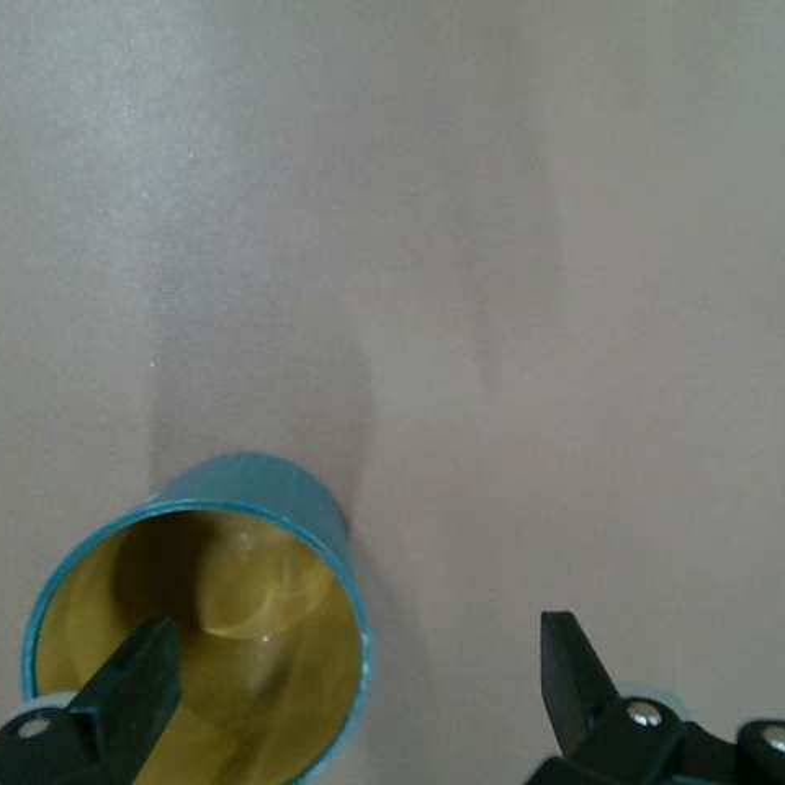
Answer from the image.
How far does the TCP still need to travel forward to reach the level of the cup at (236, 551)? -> About 7.1 cm along the axis.
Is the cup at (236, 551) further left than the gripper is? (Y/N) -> Y.
